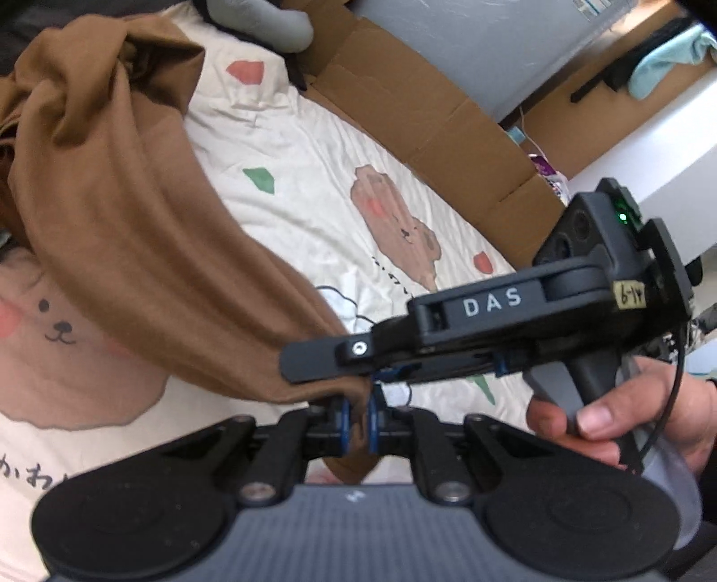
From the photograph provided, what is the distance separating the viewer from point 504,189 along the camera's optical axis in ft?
2.17

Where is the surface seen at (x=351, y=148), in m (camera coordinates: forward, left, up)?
(0.557, 0.017, 0.307)

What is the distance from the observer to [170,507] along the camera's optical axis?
4.6 centimetres

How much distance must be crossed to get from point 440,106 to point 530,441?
2.435 feet

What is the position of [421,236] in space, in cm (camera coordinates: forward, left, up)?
(56.0, -10.6, 13.6)

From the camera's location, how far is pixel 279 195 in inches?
15.73

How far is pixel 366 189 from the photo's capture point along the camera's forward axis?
520mm

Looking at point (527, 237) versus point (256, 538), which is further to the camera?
point (527, 237)

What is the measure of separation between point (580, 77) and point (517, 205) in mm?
527

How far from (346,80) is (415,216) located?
0.40 meters

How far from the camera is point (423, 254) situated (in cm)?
53.7

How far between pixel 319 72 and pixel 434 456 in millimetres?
858

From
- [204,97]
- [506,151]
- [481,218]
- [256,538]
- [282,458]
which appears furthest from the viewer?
[481,218]

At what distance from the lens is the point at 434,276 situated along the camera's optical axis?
52.3 centimetres

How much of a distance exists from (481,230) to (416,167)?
8.53 inches

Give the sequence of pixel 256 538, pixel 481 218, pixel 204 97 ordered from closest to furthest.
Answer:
pixel 256 538 < pixel 204 97 < pixel 481 218

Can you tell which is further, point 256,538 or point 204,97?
point 204,97

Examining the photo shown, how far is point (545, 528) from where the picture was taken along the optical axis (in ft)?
0.14

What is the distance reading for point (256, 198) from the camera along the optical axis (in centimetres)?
37.5

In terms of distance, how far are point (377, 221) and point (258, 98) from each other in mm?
298

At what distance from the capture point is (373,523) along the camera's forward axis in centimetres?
4.8

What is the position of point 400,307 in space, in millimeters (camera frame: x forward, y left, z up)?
(441, -53, 9)

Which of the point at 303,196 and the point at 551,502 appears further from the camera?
the point at 303,196
